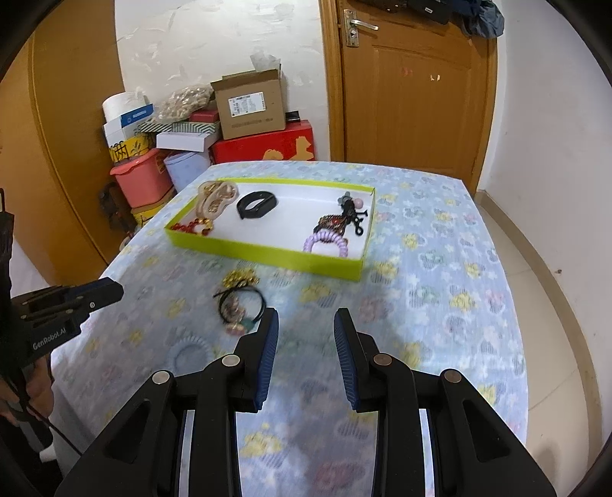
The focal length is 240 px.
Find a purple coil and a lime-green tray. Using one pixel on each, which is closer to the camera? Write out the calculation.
Purple coil: pixel (324, 235), depth ≈ 28.1 cm
Lime-green tray: pixel (292, 259), depth ≈ 25.3 cm
Comparison: 25.3 < 28.1
Closer to the camera: lime-green tray
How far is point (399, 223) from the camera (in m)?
0.309
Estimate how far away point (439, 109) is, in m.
0.818
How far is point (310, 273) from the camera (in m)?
0.259
